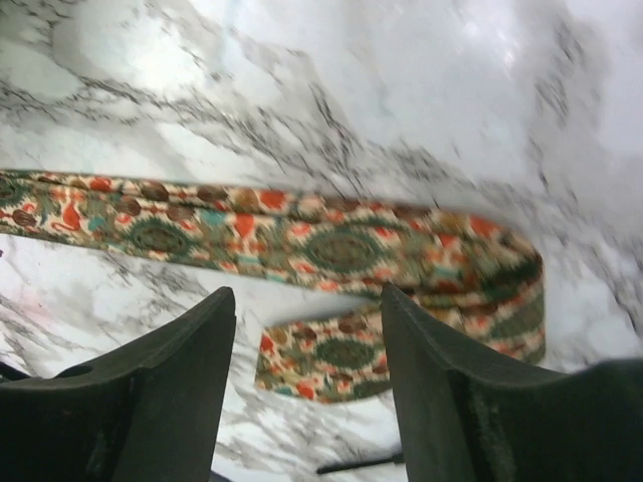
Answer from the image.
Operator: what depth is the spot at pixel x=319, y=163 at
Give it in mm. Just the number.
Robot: 202
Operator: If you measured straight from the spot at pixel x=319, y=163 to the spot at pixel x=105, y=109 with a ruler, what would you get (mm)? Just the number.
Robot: 121
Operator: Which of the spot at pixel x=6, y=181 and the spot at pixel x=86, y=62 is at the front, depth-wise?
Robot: spot at pixel x=86, y=62
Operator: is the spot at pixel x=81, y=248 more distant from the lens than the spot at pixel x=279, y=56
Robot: Yes
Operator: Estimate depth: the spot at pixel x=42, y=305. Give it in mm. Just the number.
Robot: 309
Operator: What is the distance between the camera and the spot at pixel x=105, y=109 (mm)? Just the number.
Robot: 212
